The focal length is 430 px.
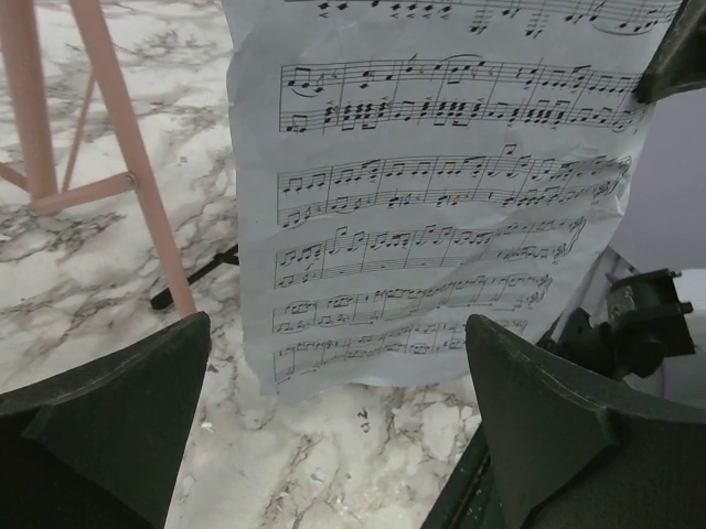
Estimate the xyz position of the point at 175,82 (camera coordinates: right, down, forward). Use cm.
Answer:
(-22.8, -23.7, 54.2)

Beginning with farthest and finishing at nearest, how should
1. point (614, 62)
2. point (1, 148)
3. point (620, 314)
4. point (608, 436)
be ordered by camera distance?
point (620, 314)
point (1, 148)
point (614, 62)
point (608, 436)

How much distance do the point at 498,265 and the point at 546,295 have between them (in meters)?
0.052

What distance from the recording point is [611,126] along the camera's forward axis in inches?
7.14

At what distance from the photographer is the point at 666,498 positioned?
57 millimetres

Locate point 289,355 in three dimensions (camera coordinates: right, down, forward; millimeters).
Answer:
(-38, 49, 246)

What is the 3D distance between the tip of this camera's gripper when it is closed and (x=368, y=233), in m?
0.058

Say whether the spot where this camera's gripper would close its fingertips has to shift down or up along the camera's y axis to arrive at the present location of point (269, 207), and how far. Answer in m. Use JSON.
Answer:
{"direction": "up", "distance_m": 0.043}

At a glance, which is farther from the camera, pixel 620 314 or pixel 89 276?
pixel 620 314

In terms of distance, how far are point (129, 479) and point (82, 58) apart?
22.23 inches

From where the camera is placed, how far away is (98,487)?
0.085 metres

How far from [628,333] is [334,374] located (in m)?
0.331

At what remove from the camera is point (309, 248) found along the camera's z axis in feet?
0.625

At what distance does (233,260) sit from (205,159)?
171mm

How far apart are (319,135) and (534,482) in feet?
0.400

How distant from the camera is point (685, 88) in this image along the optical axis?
0.189 m

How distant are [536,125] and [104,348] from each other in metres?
0.329

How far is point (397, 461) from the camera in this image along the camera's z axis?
0.371 metres

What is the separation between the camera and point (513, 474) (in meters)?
0.105

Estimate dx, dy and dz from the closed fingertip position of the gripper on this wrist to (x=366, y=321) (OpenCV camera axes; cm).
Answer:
(1.2, 1.0, 9.3)

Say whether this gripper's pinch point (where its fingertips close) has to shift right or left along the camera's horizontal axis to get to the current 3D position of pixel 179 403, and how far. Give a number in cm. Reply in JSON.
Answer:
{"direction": "left", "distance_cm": 4.4}

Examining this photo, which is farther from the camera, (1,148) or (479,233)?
(1,148)

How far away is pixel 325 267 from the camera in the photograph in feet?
0.664

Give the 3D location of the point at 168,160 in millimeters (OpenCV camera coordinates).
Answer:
(-202, -118, 461)

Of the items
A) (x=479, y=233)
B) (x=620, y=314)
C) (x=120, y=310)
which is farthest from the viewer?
(x=620, y=314)

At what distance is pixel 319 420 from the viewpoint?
36.4 centimetres

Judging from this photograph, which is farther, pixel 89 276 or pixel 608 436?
pixel 89 276
